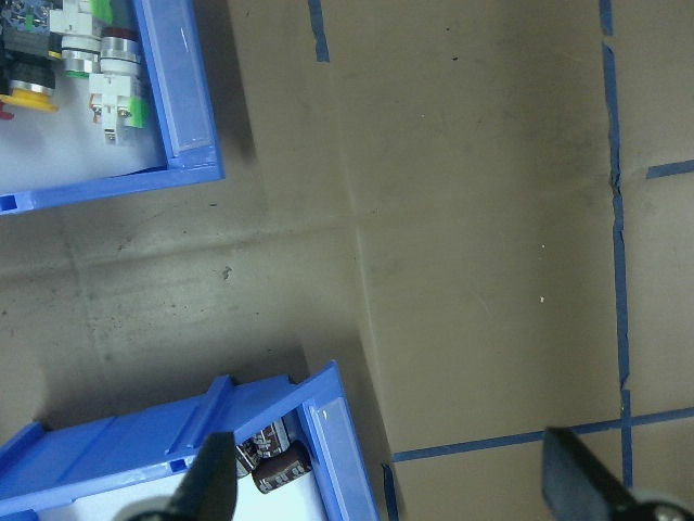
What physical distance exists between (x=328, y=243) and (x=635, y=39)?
12.29 inches

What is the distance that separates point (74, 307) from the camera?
1.500 ft

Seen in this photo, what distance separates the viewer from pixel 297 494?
0.49 m

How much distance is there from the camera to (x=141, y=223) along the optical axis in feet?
1.45

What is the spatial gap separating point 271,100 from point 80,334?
0.28m

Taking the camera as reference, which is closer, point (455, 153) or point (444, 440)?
point (455, 153)

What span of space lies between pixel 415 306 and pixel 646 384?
239 mm

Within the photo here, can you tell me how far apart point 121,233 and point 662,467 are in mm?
567

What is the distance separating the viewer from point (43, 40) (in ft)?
1.18

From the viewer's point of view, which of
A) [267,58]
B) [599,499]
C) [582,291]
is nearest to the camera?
[599,499]

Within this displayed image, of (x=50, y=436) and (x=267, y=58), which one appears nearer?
(x=267, y=58)

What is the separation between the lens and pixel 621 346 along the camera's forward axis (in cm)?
47.4

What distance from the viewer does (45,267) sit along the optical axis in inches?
17.69

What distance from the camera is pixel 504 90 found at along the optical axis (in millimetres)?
425

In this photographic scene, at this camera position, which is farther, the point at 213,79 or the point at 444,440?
the point at 444,440

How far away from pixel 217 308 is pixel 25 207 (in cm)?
18.8

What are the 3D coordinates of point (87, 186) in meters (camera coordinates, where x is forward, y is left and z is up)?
(0.323, 0.170, 0.047)

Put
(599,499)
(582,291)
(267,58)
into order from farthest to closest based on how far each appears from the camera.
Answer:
(582,291) → (267,58) → (599,499)

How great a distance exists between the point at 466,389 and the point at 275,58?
1.130ft

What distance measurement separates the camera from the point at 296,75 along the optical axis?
420mm

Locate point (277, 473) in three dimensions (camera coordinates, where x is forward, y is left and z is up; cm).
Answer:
(43.1, 6.4, -18.4)

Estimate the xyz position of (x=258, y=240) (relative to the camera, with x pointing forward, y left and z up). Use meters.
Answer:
(0.447, 0.083, 0.017)

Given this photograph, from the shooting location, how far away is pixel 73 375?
0.47 m
